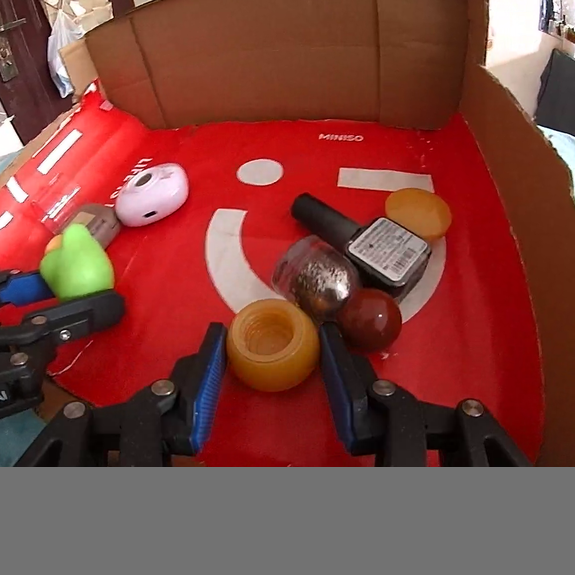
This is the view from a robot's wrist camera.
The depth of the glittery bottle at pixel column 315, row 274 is 121 millimeters.
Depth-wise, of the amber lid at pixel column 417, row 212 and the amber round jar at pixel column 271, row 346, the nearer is the amber round jar.
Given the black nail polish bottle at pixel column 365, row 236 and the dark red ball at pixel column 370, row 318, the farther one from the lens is the black nail polish bottle.
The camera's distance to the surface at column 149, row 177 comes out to 184 millimeters.
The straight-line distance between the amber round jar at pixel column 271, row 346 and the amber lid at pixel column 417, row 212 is 102 millimeters.
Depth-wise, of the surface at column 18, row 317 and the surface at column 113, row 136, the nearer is the surface at column 18, row 317.
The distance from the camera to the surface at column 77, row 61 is 221 millimeters.
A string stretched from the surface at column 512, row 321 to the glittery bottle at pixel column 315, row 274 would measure 92 millimeters.
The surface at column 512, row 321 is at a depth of 103 millimeters.
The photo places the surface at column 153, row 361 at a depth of 125 millimeters.
